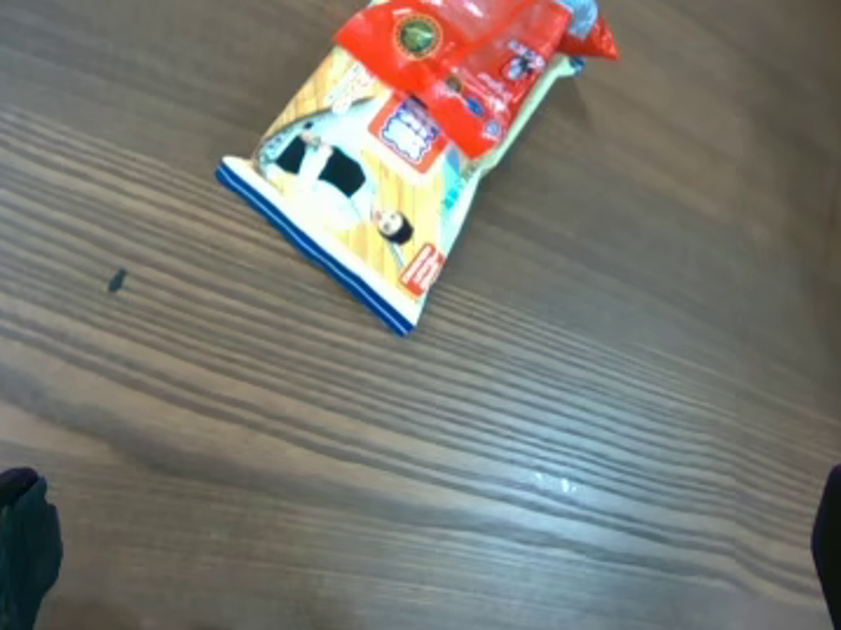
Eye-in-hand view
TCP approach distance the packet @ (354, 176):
31.3 cm
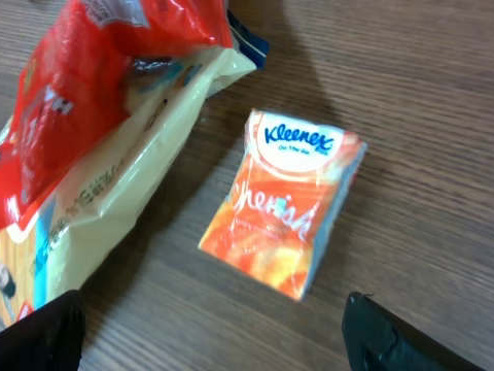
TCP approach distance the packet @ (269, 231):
4.9 cm
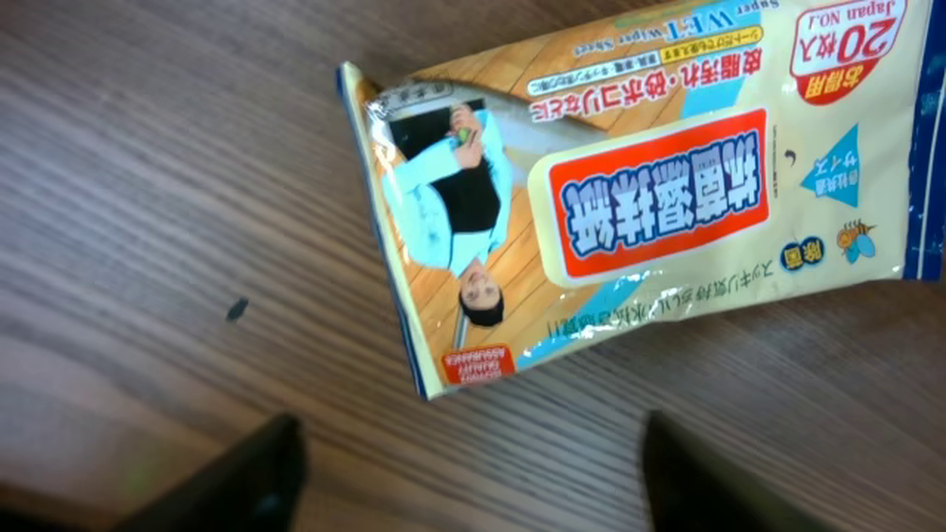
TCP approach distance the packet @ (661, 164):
9.4 cm
